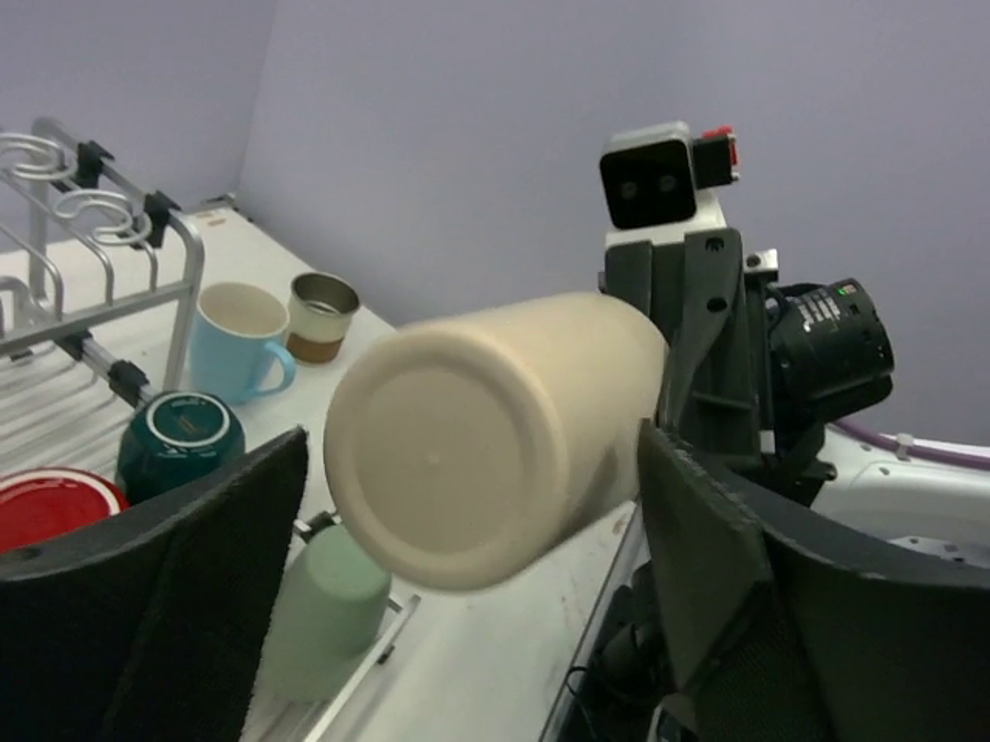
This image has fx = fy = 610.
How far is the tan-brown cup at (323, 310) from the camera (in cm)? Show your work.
Real size ≈ 10.3 cm
Endpoints: (320, 363), (326, 275)
Size in the image = √((326 − 320)² + (363 − 275)²) = 88 px
Depth = focal length × real size ÷ size in the image = 610 × 10.3 ÷ 88 = 71.4 cm
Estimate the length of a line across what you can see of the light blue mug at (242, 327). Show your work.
Real size ≈ 11.8 cm
Endpoints: (242, 283), (242, 402)
Size in the image = 402 − 283 = 119 px
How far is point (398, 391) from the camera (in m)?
0.149
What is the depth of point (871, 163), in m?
0.603
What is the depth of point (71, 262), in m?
0.653
